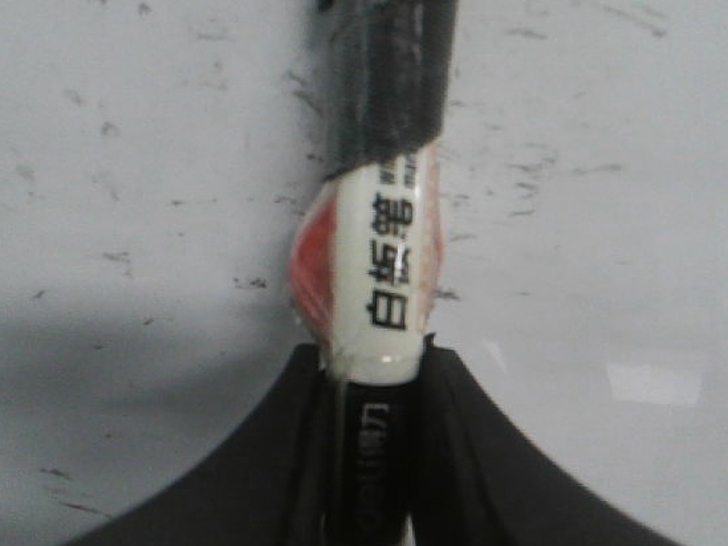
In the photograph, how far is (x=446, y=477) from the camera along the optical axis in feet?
0.290

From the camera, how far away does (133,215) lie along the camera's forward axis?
0.439 feet

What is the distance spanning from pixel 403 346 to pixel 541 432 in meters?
0.068

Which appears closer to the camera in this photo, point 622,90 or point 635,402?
point 622,90

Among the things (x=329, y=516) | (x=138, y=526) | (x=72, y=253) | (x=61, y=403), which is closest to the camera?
(x=138, y=526)

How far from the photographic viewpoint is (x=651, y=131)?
0.120m

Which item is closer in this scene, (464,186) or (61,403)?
(464,186)

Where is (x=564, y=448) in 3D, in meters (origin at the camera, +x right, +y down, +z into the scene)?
(0.049, 0.043, 0.160)

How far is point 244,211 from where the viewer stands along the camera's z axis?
5.19 inches

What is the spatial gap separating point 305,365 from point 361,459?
0.018 m

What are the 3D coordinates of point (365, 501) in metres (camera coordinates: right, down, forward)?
(0.000, 0.037, 0.109)

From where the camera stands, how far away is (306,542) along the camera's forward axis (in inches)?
3.14

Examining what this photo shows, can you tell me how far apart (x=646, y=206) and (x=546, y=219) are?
0.019 m

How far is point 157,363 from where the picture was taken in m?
0.152

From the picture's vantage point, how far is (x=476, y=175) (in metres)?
0.126

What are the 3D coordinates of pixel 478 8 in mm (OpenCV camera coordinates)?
(20, -46, 111)

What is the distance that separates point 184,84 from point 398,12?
0.045m

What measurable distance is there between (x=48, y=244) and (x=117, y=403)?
0.043 metres

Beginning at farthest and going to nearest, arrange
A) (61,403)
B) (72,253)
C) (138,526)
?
(61,403) > (72,253) > (138,526)

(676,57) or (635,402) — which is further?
(635,402)

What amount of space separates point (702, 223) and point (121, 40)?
0.379 ft

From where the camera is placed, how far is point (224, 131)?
124 millimetres

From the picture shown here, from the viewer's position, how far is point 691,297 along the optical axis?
137mm
